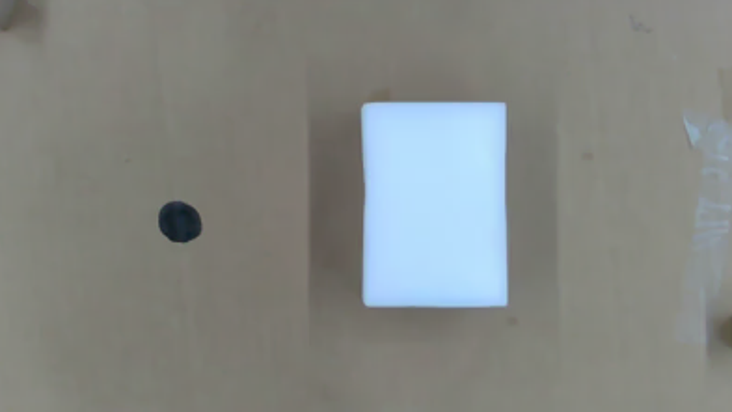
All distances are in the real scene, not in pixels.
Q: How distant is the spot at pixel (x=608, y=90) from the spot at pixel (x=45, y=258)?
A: 30.6cm
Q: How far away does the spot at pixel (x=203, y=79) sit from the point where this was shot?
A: 43.8cm
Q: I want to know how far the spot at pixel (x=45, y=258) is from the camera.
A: 43.4cm
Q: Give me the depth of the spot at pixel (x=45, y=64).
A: 43.5cm
